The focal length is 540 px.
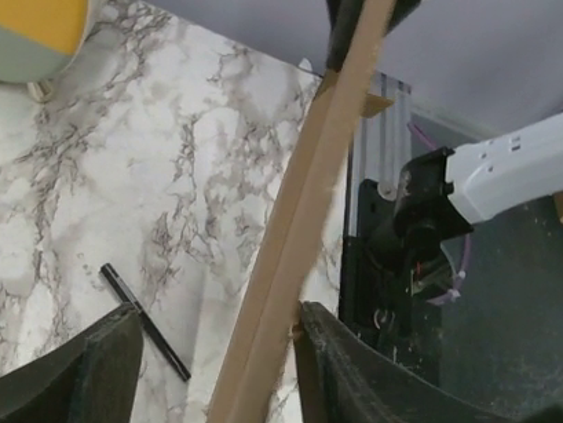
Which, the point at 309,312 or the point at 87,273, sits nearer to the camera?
the point at 309,312

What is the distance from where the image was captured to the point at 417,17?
2.426ft

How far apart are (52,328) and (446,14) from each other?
2.000 ft

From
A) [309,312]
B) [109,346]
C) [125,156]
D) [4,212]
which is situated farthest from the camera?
[125,156]

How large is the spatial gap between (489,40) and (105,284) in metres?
0.589

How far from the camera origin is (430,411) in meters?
0.074

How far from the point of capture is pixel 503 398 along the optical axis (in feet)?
2.032

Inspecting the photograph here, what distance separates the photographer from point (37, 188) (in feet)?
1.664

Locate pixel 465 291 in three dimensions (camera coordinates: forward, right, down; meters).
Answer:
(0.678, 0.227, 0.100)

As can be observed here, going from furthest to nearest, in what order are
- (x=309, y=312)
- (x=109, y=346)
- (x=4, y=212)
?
1. (x=4, y=212)
2. (x=309, y=312)
3. (x=109, y=346)

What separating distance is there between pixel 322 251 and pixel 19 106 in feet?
1.178

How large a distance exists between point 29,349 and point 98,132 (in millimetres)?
242

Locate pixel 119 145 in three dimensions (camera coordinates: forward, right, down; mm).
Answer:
(573, -175, -70)

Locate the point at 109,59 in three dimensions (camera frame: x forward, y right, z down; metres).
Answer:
(0.626, -0.201, -0.176)

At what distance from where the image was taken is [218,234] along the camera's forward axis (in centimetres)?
56.9

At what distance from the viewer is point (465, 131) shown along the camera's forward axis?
0.850 m

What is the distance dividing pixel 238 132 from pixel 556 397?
0.497 m

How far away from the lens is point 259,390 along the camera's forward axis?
0.145 m

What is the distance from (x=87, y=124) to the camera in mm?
568

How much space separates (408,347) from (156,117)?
0.381m

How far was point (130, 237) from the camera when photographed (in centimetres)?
52.3

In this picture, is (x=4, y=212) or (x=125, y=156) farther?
(x=125, y=156)
